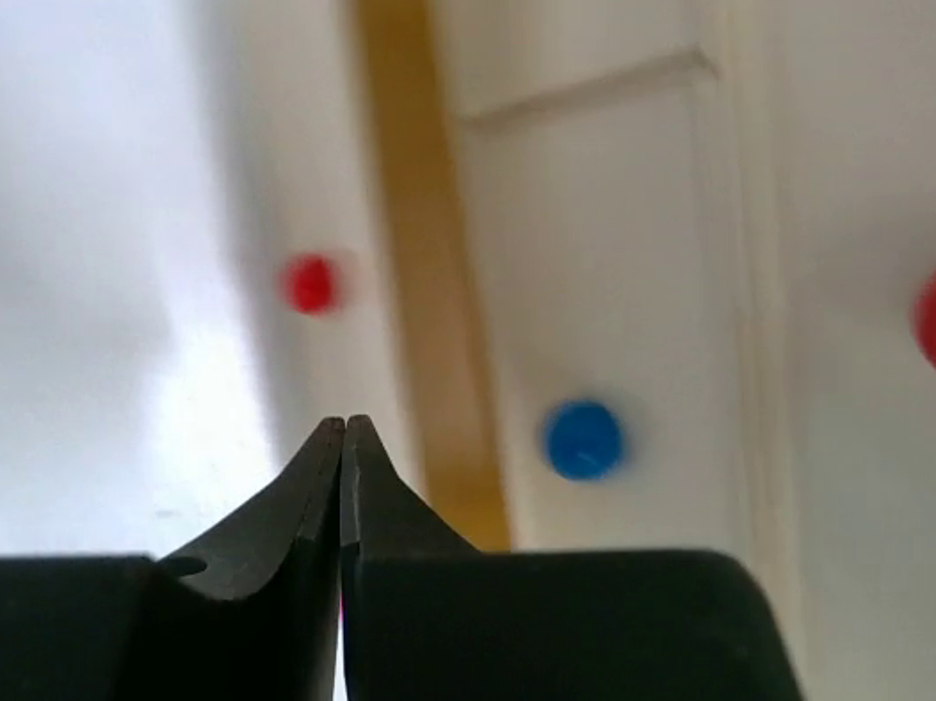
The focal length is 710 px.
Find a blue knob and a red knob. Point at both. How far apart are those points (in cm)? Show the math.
Blue knob: at (584, 438), depth ≈ 15.5 cm
Red knob: at (310, 287), depth ≈ 20.6 cm
Gap across the image ≈ 7.5 cm
Depth gap = 20.6 - 15.5 = 5.1 cm
Distance = √(gap across the image² + depth gap²) = √(7.5² + 5.1²) = 9.1 cm
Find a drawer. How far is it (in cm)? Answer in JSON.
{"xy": [600, 11], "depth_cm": 13.0}
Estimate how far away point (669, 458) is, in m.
0.14
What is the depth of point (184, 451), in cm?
24.1
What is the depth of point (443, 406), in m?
0.19
